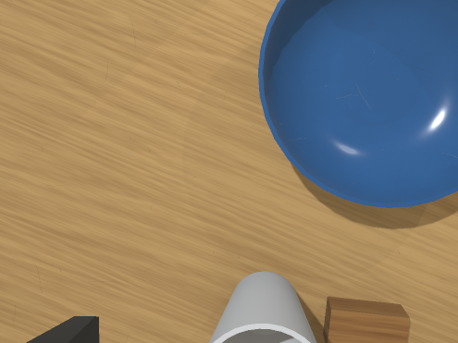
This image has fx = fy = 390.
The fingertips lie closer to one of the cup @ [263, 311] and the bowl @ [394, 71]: the cup.
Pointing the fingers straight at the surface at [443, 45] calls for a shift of one hundred thirteen millimetres right and one hundred two millimetres up.
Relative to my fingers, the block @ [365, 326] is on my right.
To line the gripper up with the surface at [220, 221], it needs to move fifty millimetres left.
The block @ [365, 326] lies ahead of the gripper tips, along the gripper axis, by one hundred ninety millimetres.
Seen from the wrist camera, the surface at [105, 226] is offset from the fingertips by one hundred thirty-eight millimetres left.
